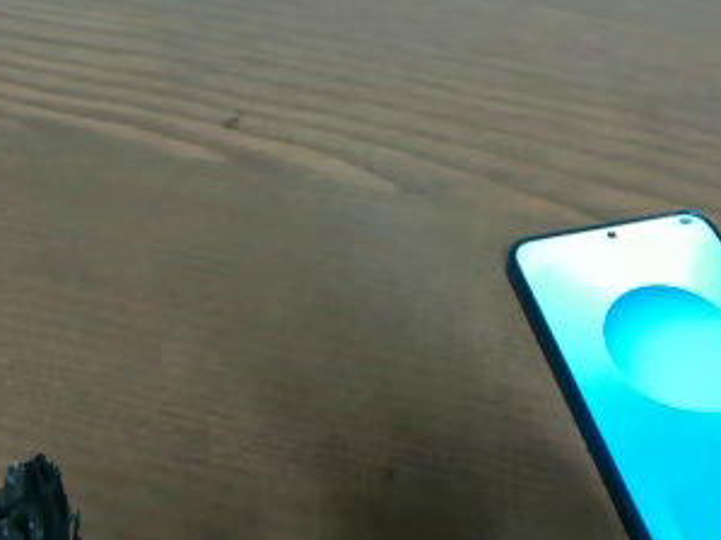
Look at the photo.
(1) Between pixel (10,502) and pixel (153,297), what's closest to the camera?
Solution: pixel (10,502)
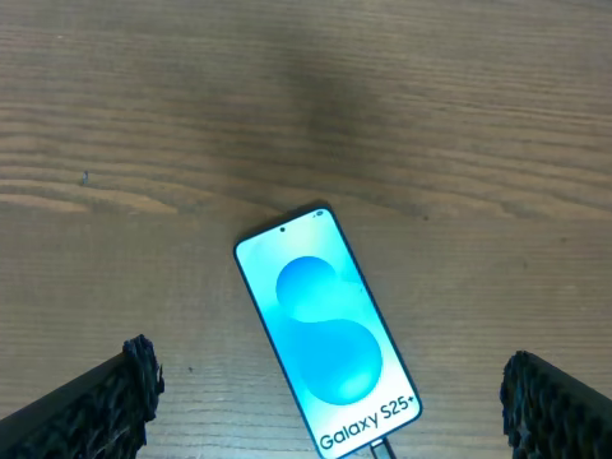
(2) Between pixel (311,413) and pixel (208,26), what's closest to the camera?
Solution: pixel (311,413)
